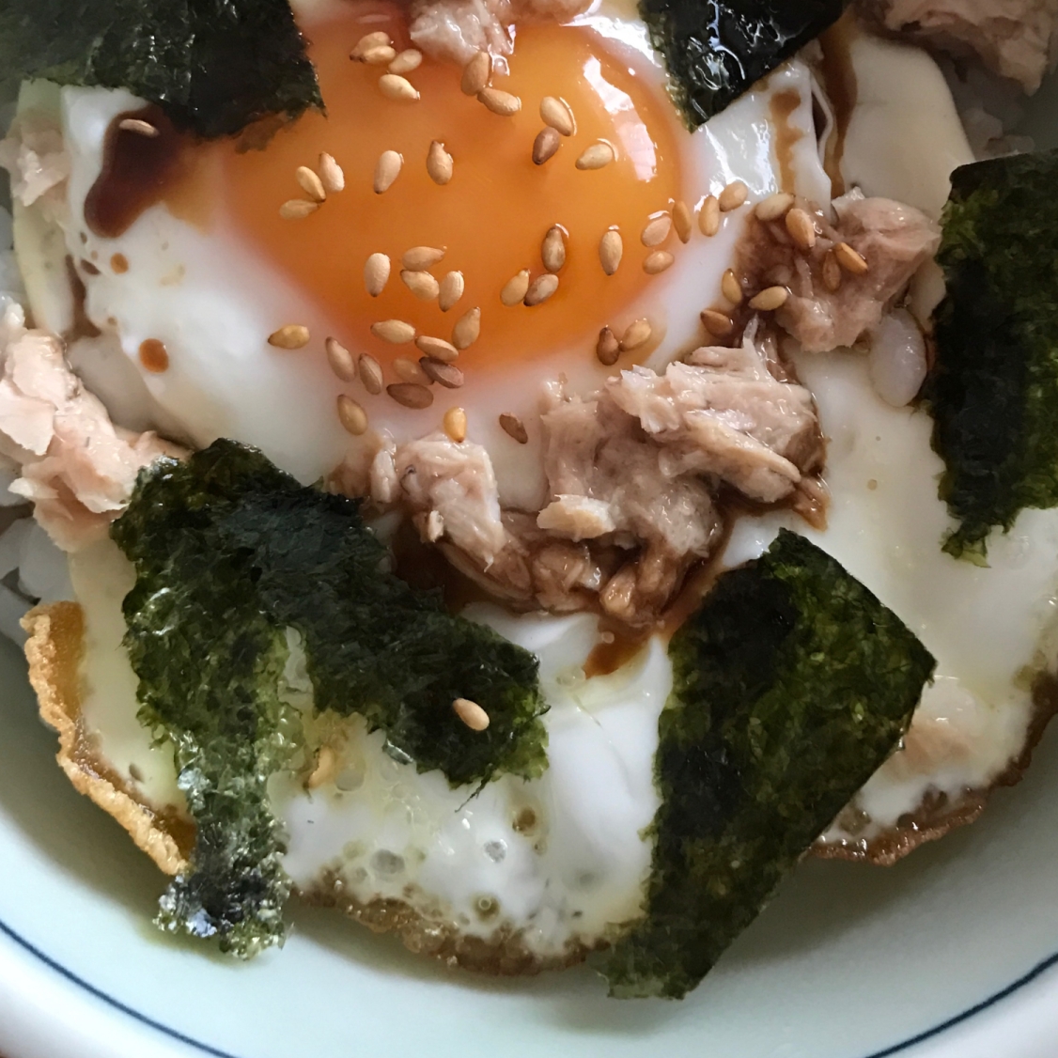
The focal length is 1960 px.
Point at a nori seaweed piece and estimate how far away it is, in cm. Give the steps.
Position in the image: (237, 650)
Edges: (207, 447), (282, 936)
Apparent span = sqrt((282 - 207)^2 + (936 - 447)^2) = 495 px
Physical span ≈ 4.1 cm
Distance from the camera = focal length * physical span / apparent span = 1960 * 4.1 / 495 = 16.2 cm
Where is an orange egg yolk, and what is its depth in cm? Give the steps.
Position in the image: (472, 197)
Edges: (216, 201), (682, 182)
Apparent span = sqrt((682 - 216)^2 + (201 - 182)^2) = 466 px
Physical span ≈ 4.0 cm
Distance from the camera = focal length * physical span / apparent span = 1960 * 4.0 / 466 = 16.8 cm
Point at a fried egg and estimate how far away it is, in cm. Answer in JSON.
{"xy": [468, 252], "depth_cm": 17.0}
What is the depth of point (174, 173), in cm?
17.0
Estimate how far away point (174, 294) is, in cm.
16.9
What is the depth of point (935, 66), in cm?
17.9
